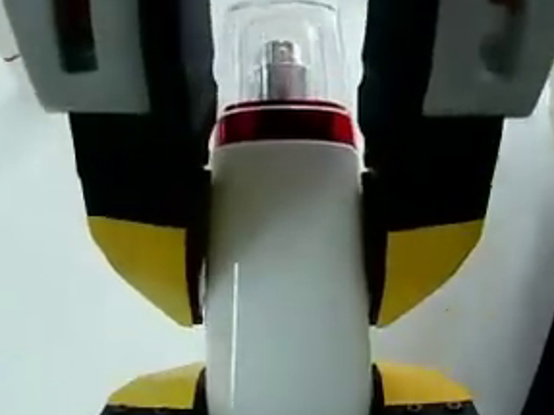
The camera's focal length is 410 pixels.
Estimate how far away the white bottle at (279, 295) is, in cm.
9.1
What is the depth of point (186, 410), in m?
0.077
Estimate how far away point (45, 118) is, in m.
0.234
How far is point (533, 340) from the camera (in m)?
0.154
